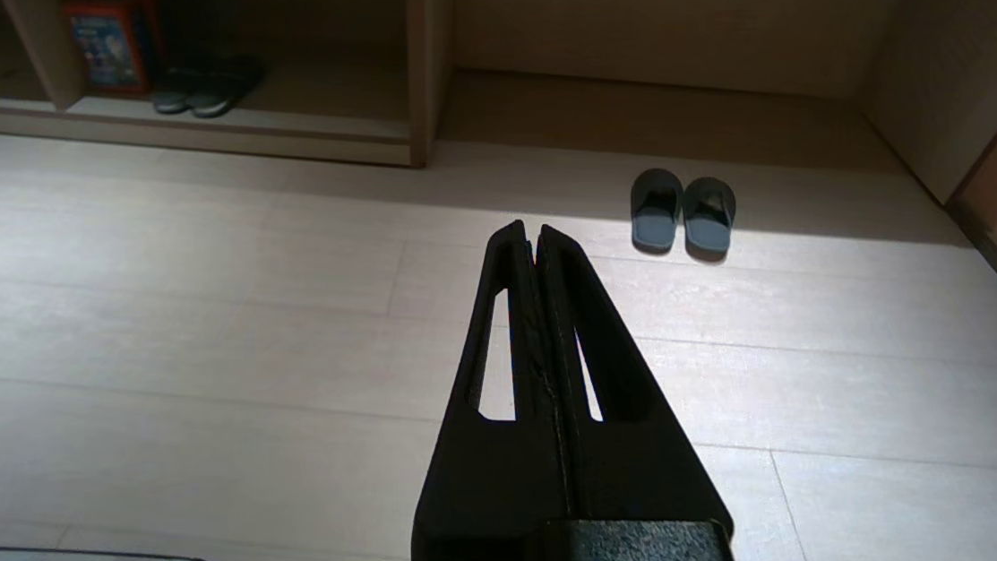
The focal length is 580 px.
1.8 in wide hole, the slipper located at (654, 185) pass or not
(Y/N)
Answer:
N
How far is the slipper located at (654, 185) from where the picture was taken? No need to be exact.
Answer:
about 48 in
